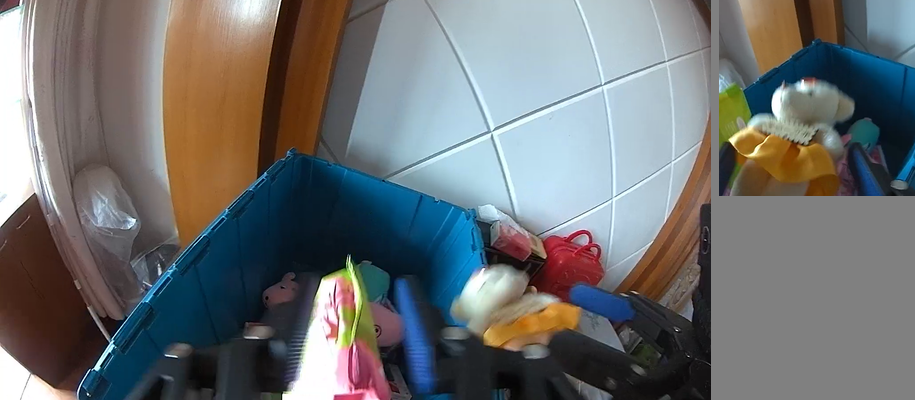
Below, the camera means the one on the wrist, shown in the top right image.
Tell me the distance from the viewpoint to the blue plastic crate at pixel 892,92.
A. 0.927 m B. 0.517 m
B
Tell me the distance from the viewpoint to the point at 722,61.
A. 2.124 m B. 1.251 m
B
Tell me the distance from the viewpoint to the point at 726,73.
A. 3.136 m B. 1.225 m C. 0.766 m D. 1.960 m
B
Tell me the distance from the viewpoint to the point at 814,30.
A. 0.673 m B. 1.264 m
A
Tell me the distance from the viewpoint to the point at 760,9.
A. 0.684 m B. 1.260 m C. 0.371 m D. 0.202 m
A
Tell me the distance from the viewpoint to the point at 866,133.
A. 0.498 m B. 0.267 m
A
